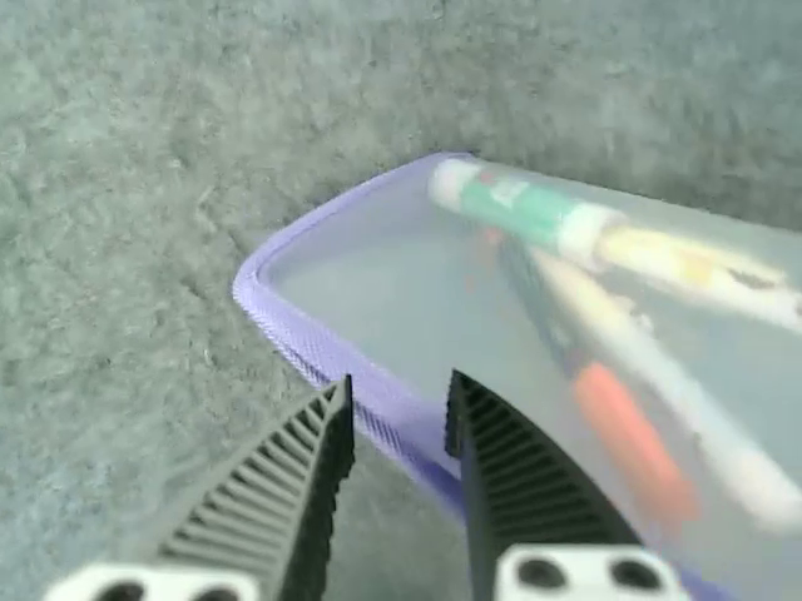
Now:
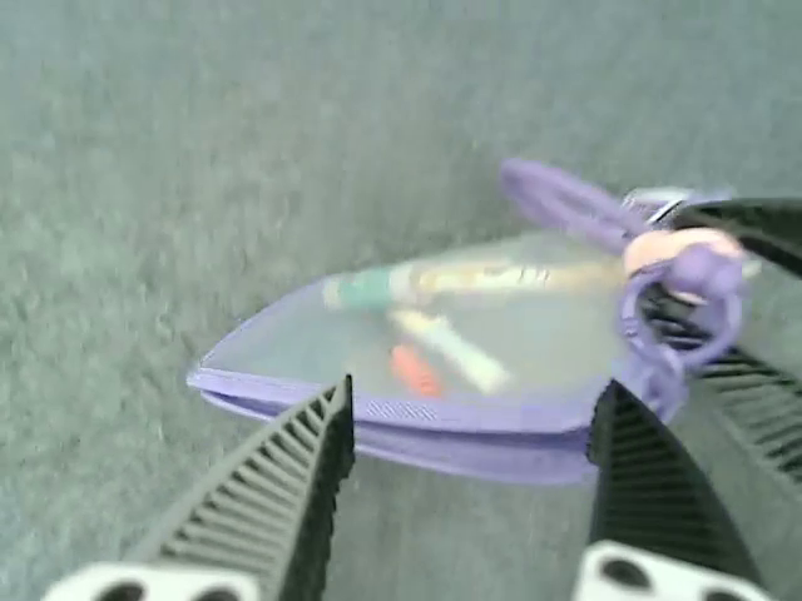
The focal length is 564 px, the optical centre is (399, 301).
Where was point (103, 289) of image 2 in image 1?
[125, 165]
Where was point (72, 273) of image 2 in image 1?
[83, 142]
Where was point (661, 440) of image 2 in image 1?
on the gripper
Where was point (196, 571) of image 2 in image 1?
on the gripper
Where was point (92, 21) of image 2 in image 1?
out of view
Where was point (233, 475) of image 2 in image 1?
on the gripper
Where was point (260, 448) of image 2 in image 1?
on the gripper
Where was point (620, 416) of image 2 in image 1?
on the gripper
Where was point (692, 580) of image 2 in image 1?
on the gripper
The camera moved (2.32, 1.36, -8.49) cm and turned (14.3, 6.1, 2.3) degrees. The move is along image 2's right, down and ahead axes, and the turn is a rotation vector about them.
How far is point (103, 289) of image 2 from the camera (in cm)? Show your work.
Match in image 1: (125, 165)
Lens distortion: small
Without the rotation = (125, 165) rotated by (-14.3, -6.1, -2.3) degrees = (52, 317)
Shift in x = 52 − 103 = -51 px
Pixels from centre = 52 − 399 = -347 px
Depth = (focal length × move right − pixels from centre × move ahead) / shift = (564 × 2.32 − (-347) × (-8.49)) / (-51) = (1308.48 − 2946.03) / (-51) = -1637.55 / (-51) = 32.1 cm
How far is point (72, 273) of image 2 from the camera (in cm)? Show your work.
Match in image 1: (83, 142)
Lens distortion: small
Without the rotation = (83, 142) rotated by (-14.3, -6.1, -2.3) degrees = (9, 295)
Shift in x = 9 − 72 = -63 px
Pixels from centre = 9 − 399 = -390 px
Depth = (focal length × move right − pixels from centre × move ahead) / shift = (564 × 2.32 − (-390) × (-8.49)) / (-63) = (1308.48 − 3311.1) / (-63) = -2002.62 / (-63) = 31.8 cm
